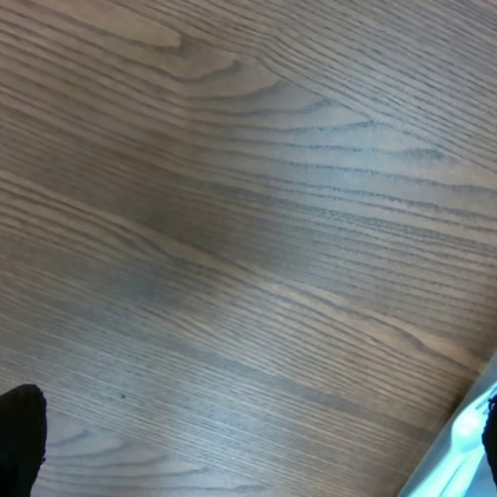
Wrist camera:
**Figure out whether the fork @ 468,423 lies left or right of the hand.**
I'd say right.

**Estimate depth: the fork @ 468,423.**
The fork @ 468,423 sits about 338 millimetres away.

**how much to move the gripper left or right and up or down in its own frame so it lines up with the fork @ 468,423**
It's 151 millimetres right and 194 millimetres down.

